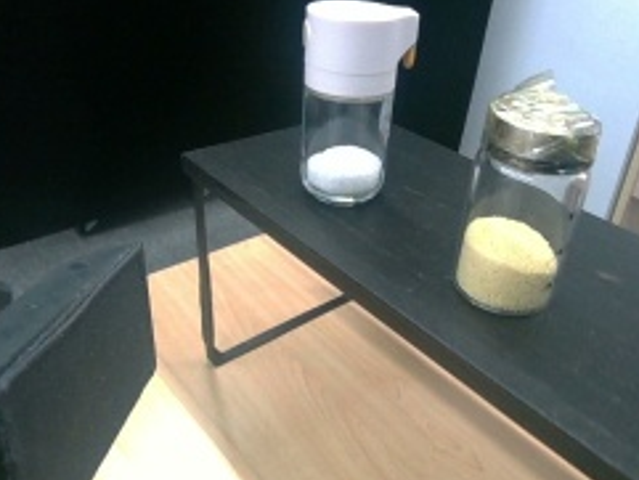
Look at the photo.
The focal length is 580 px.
Q: Q: distance between the point at column 173, row 327 and the point at column 285, row 470?
1: 0.23 m
2: 0.38 m
A: 1: 0.23 m
Q: Say how far the point at column 589, row 194 is from the point at column 430, row 354.
1: 1.69 m
2: 6.96 m
3: 4.34 m
4: 2.71 m
A: 1: 1.69 m
Q: distance camera the point at column 218, row 306
1: 1.33 m
2: 0.68 m
A: 2: 0.68 m
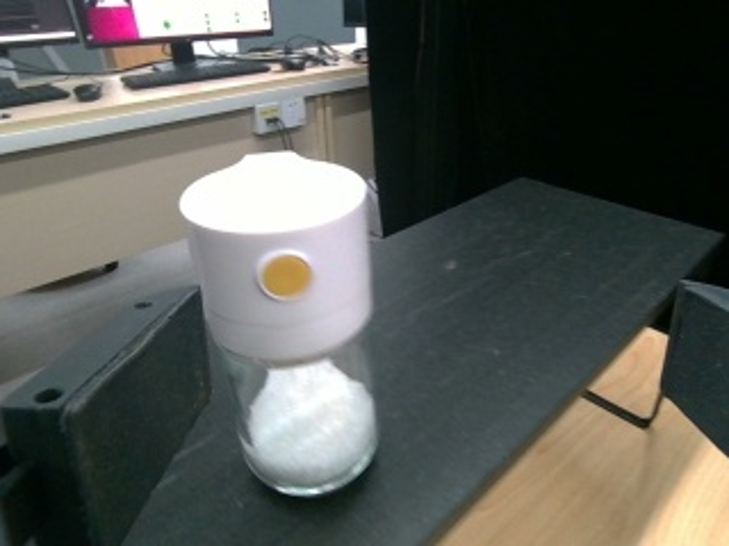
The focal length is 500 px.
Q: Q: distance between the point at column 641, row 178 and the point at column 709, row 176?
1: 0.03 m
2: 0.01 m
3: 0.06 m
4: 0.14 m
A: 4: 0.14 m
Q: Say how far the point at column 44, row 203 is from the point at column 620, row 53.
1: 3.18 m
2: 1.45 m
3: 6.99 m
A: 2: 1.45 m
Q: distance camera the point at column 709, row 176
1: 1.41 m
2: 0.89 m
3: 0.56 m
A: 2: 0.89 m
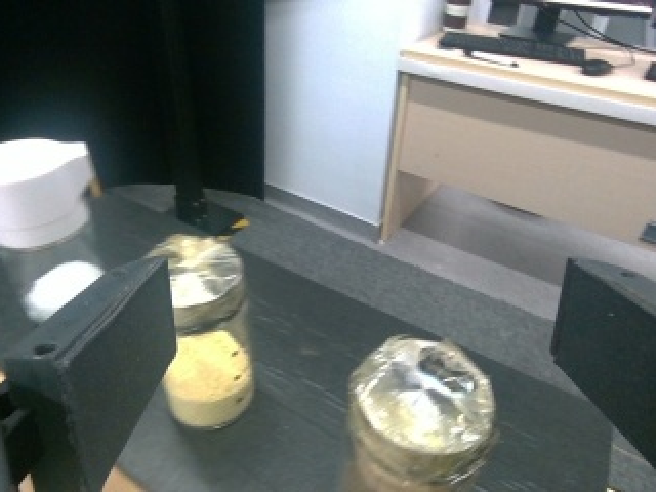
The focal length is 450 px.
Q: Q: distance between the point at column 363, row 146 and the point at column 568, row 160?
1: 1.48 m
2: 0.74 m
A: 2: 0.74 m
Q: Say how far the point at column 654, row 210 is from the point at column 556, row 162.
1: 0.55 m
2: 0.30 m
A: 2: 0.30 m
Q: distance camera the point at column 363, row 146
1: 7.25 m
2: 1.80 m
3: 3.61 m
A: 2: 1.80 m
